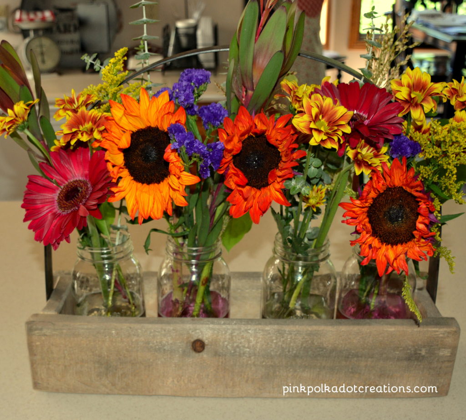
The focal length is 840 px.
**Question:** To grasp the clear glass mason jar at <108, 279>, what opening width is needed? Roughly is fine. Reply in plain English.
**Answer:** It measures about 8 centimetres.

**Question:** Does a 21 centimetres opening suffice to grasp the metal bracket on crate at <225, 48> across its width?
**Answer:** No.

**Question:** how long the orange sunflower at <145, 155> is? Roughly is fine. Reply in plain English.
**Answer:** That's around 13 centimetres.

